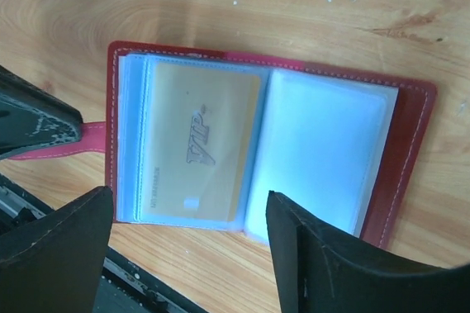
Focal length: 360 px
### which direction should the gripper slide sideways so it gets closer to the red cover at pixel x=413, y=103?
right

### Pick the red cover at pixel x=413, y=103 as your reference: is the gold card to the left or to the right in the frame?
left

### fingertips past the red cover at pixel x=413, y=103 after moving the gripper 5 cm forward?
Yes.

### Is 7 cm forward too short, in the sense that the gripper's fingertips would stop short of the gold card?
No.

